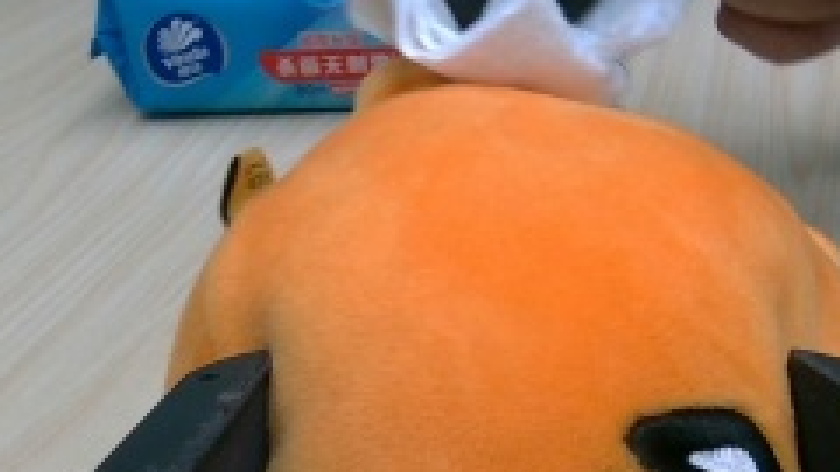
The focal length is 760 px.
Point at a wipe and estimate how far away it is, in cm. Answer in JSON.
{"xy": [530, 50], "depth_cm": 13.3}
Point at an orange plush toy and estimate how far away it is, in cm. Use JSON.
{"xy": [526, 284], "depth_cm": 8.0}
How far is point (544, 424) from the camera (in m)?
0.074
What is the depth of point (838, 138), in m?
0.300
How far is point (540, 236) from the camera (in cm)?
8.5
